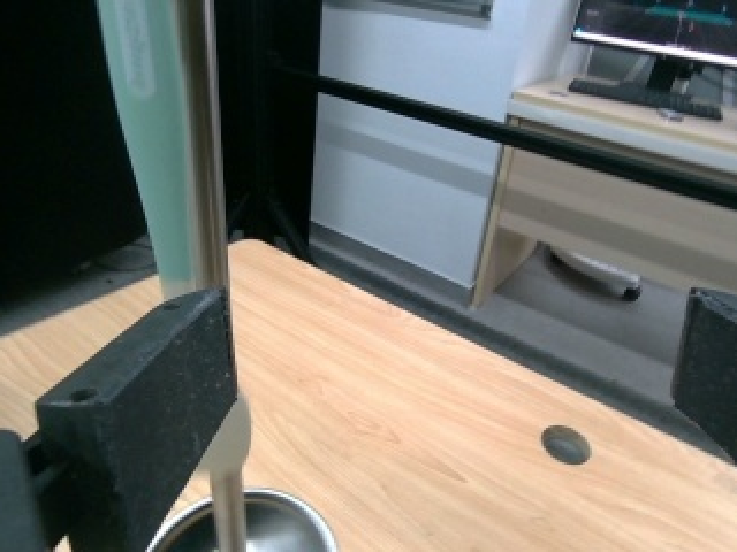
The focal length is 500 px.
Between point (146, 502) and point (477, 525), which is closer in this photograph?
point (146, 502)

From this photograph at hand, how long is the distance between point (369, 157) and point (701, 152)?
1012 millimetres

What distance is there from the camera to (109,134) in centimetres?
151.1

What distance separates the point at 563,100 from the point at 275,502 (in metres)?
1.291

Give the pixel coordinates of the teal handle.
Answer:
(146, 139)

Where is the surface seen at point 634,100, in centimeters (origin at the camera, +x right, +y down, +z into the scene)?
(76.8, -50.9, 137.7)

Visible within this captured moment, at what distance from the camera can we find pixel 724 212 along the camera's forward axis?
1.179 meters

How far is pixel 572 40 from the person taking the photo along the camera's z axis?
1546mm

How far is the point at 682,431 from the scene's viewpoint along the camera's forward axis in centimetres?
130.3

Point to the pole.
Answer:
(201, 150)

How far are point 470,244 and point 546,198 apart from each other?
0.974ft

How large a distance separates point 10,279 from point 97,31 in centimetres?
71.6

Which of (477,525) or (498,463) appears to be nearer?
(477,525)

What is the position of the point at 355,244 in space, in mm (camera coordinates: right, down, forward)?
(-44, -121, 1951)

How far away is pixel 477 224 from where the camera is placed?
1.596 m

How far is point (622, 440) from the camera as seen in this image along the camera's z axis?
0.495 meters

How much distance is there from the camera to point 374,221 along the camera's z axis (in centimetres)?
185.2

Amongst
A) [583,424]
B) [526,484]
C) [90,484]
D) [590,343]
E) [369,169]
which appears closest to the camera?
[90,484]

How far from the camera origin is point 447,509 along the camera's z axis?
0.421m
